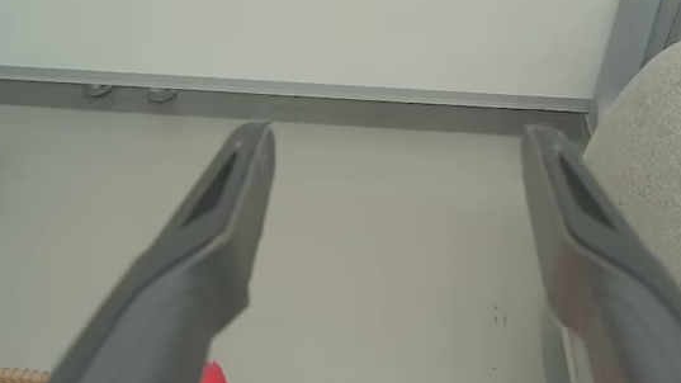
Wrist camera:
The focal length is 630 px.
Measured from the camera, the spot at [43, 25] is 72.9 cm away.
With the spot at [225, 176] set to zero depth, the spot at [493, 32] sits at 56.3 cm.
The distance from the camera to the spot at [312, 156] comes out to 76.9 cm.
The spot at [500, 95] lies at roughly 72.2 cm from the camera.
